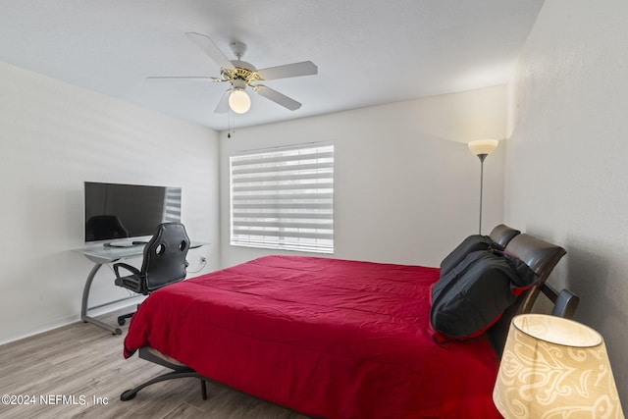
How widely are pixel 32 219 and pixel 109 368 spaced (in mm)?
1689

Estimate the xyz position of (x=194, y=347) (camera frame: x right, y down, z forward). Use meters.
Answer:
(-0.70, 0.81, 1.67)

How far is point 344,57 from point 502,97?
1.86 m

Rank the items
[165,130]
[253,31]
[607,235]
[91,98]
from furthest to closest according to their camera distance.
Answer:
[165,130]
[91,98]
[253,31]
[607,235]

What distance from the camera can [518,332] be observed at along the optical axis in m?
0.74

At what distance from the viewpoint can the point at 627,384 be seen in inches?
35.2

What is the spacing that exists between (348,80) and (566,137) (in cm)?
199

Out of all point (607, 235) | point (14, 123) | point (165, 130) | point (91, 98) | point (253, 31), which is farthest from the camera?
point (165, 130)

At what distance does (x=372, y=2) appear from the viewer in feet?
5.88

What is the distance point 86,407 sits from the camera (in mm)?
1790

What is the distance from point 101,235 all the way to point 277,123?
8.70 ft

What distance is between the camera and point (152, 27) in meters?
2.03

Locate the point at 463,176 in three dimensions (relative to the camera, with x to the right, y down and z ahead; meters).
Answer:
(1.69, -0.38, 3.21)

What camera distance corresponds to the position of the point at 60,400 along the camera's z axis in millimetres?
1849

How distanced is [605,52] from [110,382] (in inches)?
129

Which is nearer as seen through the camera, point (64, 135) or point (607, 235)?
point (607, 235)

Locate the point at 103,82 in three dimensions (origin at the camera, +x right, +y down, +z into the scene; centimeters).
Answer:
(-217, -131, 294)

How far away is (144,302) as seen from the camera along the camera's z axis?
1886 mm

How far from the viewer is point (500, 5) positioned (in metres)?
1.83

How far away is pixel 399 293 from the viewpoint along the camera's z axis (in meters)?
1.85

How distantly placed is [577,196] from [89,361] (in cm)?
341

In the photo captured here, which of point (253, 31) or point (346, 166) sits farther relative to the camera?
point (346, 166)

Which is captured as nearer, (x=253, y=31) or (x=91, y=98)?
(x=253, y=31)
